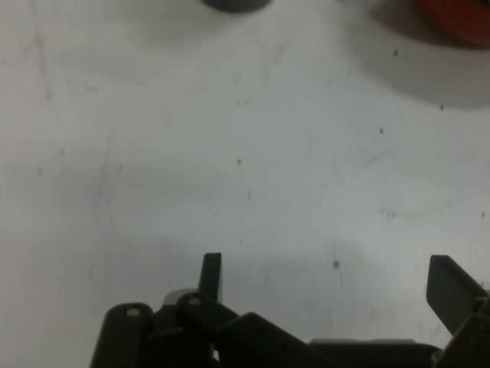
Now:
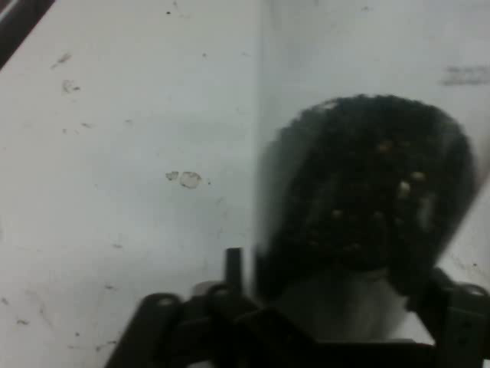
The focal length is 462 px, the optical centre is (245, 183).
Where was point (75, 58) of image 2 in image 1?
out of view
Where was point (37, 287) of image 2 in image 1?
out of view
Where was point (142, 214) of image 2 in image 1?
out of view
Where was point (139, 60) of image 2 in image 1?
out of view
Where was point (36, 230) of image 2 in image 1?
out of view
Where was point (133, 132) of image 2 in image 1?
out of view
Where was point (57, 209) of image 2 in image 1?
out of view
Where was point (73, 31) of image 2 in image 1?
out of view
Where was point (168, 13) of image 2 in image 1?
out of view
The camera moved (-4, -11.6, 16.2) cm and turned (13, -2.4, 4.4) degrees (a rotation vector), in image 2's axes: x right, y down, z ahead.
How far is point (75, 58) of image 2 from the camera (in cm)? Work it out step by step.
Same point in image 1: out of view, so can't triangulate
Depth by eye ~ 34.8 cm
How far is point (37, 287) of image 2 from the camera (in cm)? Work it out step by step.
Same point in image 1: out of view, so can't triangulate
Depth by eye ~ 21.9 cm
